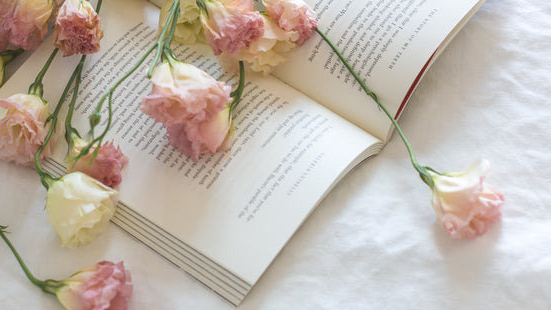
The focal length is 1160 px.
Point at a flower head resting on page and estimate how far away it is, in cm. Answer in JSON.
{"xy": [190, 108], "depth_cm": 68.4}
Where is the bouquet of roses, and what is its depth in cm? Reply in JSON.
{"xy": [171, 78], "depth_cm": 69.4}
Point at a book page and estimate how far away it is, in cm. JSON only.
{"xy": [214, 187], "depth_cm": 71.8}
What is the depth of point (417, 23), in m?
0.766
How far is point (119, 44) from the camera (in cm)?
78.8
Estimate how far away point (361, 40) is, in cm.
76.6
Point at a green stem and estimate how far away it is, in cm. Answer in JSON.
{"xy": [383, 108], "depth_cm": 73.3}
